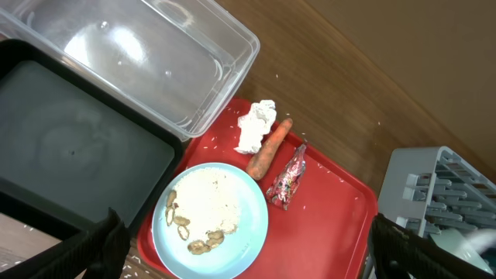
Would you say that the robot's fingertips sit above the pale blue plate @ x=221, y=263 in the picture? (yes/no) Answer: Yes.
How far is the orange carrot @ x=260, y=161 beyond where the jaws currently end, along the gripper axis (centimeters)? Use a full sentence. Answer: The remaining forward travel before the fingers are even with the orange carrot @ x=260, y=161 is 29.3 cm.
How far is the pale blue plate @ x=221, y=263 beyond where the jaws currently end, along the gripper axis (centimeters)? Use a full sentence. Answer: The remaining forward travel before the fingers are even with the pale blue plate @ x=221, y=263 is 20.3 cm.
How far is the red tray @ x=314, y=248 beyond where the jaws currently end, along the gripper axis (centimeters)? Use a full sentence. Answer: The remaining forward travel before the fingers are even with the red tray @ x=314, y=248 is 26.5 cm.
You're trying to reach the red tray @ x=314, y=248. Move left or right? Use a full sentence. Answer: Relative to the end effector, the red tray @ x=314, y=248 falls on the right.
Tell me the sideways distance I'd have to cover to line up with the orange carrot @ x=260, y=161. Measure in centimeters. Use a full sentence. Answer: The left-right offset of the orange carrot @ x=260, y=161 with respect to the end effector is 2.0 cm right.
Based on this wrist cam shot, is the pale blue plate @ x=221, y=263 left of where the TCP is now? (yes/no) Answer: Yes
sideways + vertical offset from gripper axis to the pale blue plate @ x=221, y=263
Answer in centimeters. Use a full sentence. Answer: The in-plane displacement from the gripper axis to the pale blue plate @ x=221, y=263 amounts to 4.4 cm left and 28.3 cm down.
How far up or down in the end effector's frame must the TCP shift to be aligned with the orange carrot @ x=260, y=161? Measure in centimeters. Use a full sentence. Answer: For the arm to point straight at the orange carrot @ x=260, y=161, its up/down shift in the gripper frame is 14.6 cm down.
